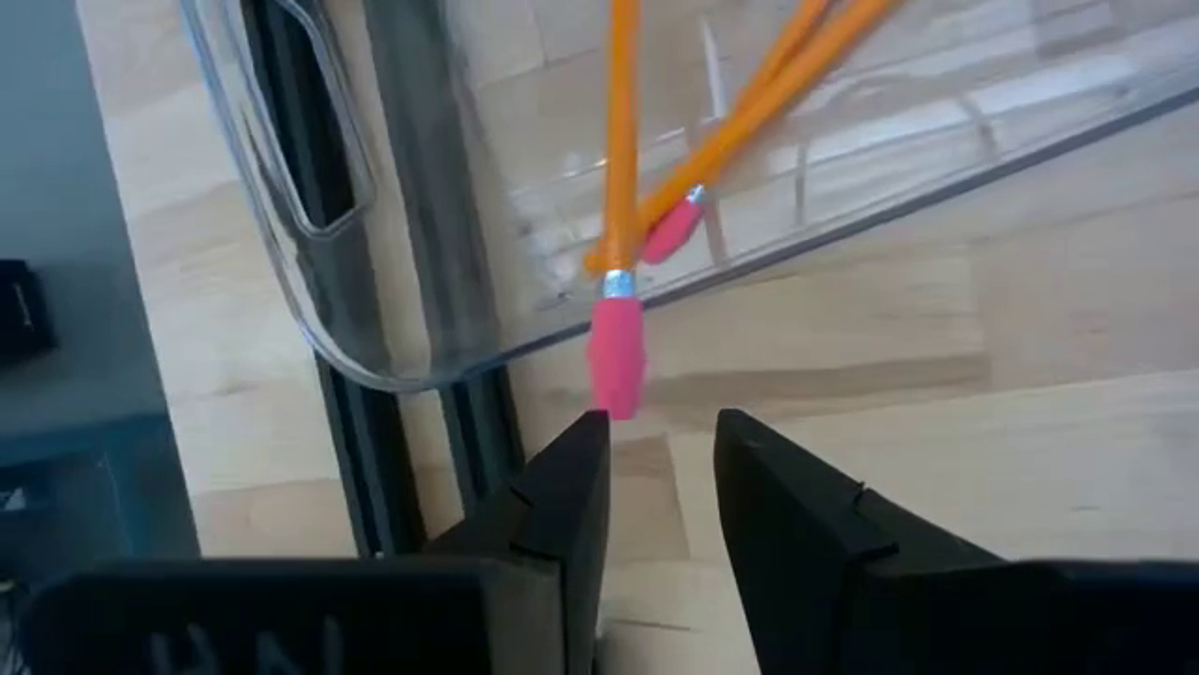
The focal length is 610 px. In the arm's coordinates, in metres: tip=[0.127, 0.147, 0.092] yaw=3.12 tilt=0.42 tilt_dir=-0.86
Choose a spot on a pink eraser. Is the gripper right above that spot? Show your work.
Pink eraser: pixel (667, 237)
Where the gripper would land: (724, 385)
Offset right in the image ≈ -0.019 m
Offset up in the image ≈ 0.052 m
Image right, in the arm's axes = (cos(yaw), sin(yaw)) = (cos(3.12), sin(3.12)) = (-1.000, 0.022)
Image up, in the arm's axes = (-sin(yaw), cos(yaw)) = (-0.022, -1.000)
Move = offset right × image right + offset up × image up = -0.019 × (-1.000, 0.022) + 0.052 × (-0.022, -1.000) = (0.018, -0.052) m
Target = tip + move = (0.127, 0.147) + (0.018, -0.052) = (0.145, 0.095) m
Distance to move = √(0.018² + (-0.052)²) = 0.055 m
Lined up (within 0.02 m)? 0.055 ≥ 0.02, so no
